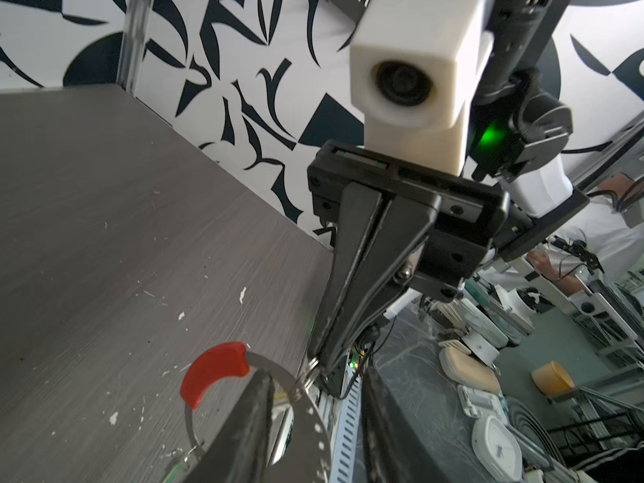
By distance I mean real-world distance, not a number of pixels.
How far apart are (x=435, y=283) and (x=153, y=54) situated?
868 millimetres

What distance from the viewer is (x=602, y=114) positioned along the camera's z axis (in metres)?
0.533

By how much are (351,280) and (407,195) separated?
1.84 inches

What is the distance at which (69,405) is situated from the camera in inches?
11.38

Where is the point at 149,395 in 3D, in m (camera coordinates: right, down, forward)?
(-0.214, 0.177, 0.334)

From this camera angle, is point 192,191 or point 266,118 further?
point 266,118

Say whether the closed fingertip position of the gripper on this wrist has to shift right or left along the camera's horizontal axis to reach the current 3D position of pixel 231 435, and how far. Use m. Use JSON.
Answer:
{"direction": "left", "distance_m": 0.018}

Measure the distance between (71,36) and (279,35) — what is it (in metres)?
0.439

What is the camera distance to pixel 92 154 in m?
0.498

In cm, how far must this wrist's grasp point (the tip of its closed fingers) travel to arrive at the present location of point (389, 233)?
6.7

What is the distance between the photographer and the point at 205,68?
0.662m

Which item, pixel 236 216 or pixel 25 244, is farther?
pixel 236 216

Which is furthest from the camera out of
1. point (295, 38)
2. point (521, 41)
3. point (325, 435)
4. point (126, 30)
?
point (126, 30)

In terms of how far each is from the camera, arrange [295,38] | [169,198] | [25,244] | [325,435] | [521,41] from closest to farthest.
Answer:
[325,435]
[521,41]
[25,244]
[169,198]
[295,38]

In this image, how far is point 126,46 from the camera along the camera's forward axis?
25.70 inches

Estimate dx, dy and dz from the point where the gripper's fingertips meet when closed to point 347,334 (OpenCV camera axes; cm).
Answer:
(1.4, -1.2, 1.8)

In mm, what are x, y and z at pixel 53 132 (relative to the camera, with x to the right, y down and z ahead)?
(-499, -189, 479)

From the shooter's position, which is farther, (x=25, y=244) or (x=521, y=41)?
(x=25, y=244)

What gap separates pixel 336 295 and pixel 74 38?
809 millimetres

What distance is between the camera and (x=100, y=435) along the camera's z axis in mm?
290

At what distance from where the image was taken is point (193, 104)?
28.08 inches

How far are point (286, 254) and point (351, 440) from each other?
0.359 m

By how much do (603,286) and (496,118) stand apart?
1.728ft

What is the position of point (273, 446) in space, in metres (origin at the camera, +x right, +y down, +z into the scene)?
(-0.067, 0.263, 0.380)

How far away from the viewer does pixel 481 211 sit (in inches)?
5.15

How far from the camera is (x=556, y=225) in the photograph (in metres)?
0.379

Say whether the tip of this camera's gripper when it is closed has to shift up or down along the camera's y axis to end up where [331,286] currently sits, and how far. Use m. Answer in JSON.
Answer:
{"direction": "up", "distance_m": 0.029}
